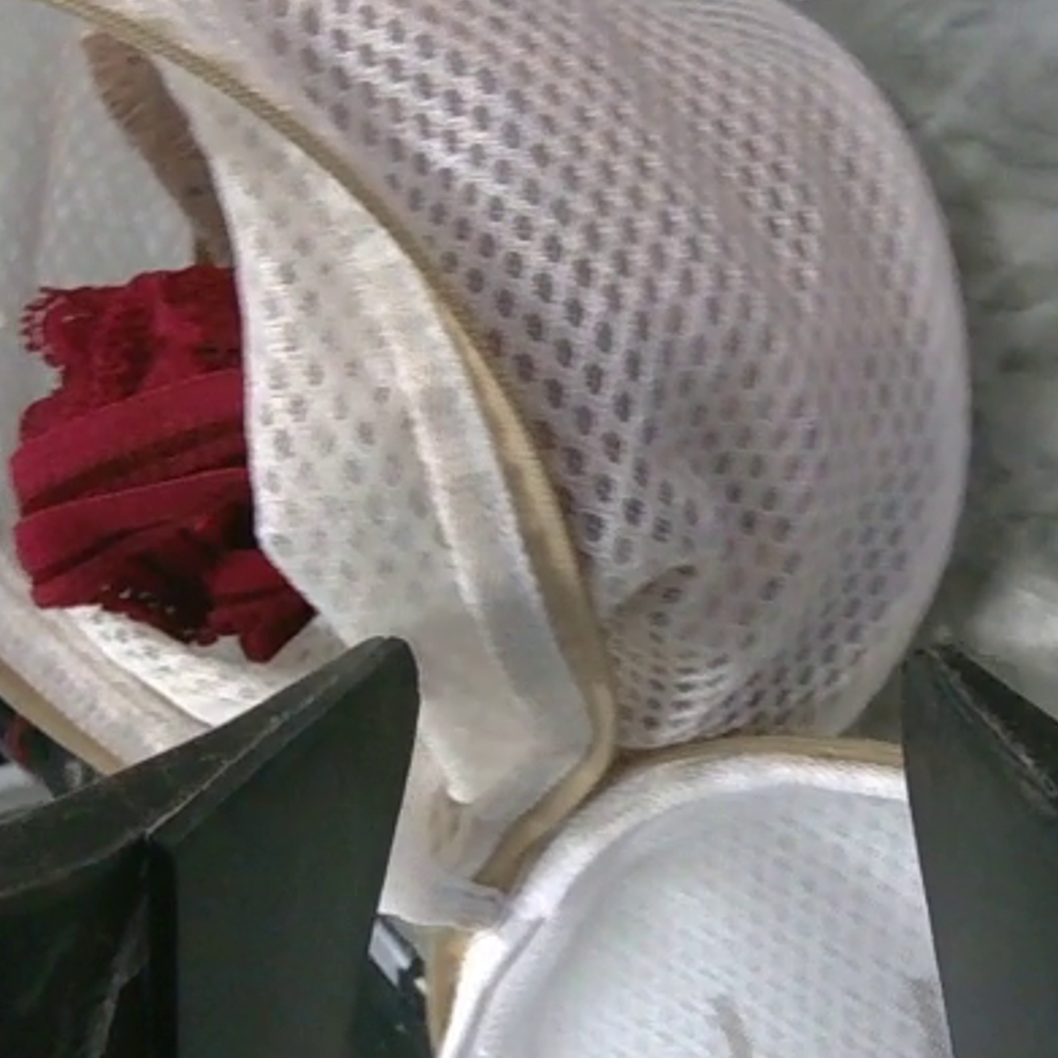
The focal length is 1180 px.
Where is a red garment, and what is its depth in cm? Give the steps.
Position in the image: (136, 542)
Edges: (94, 287), (178, 640)
Size in the image = sqrt((178 - 94)^2 + (640 - 287)^2) = 363 px
Real size: about 6.0 cm
Depth = focal length * real size / size in the image = 1180 * 6.0 / 363 = 19.5 cm
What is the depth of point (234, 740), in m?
0.107
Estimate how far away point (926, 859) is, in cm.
13.1
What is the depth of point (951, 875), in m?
0.120
